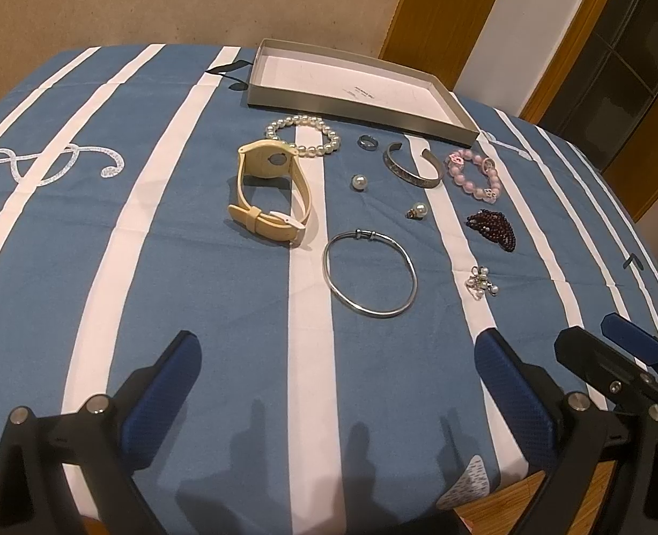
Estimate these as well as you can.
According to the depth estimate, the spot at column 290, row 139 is 12.1 inches from the camera.
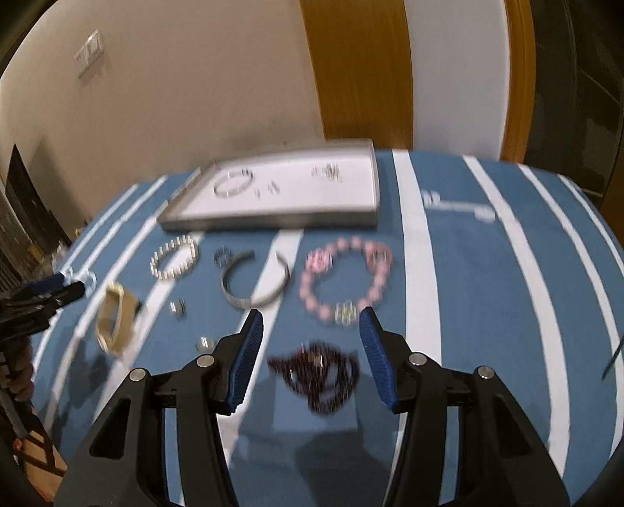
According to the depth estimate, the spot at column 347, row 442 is 4.6 inches from the camera.
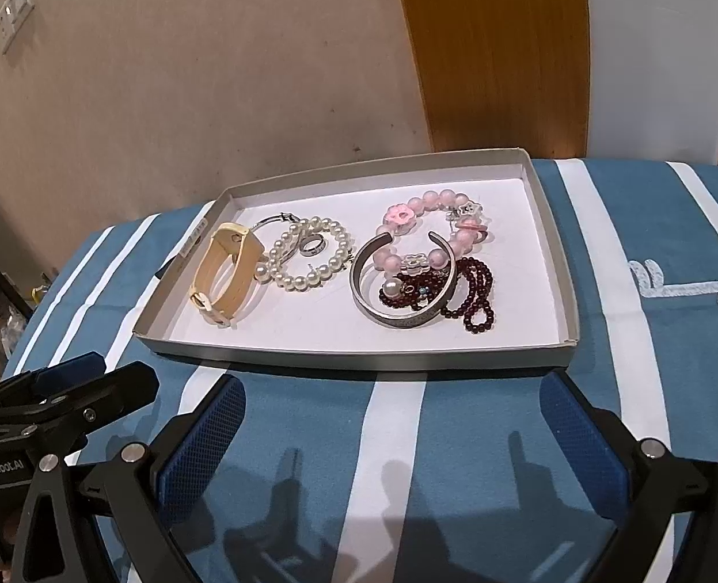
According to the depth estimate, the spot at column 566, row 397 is 3.2 inches from the camera.
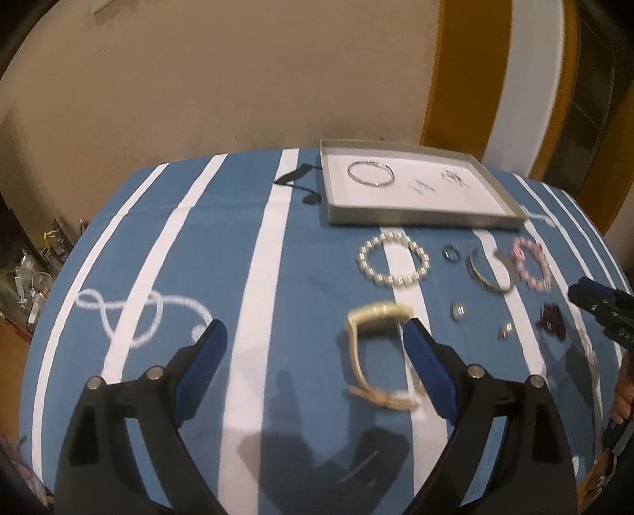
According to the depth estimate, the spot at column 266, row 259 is 9.2 inches from the camera.
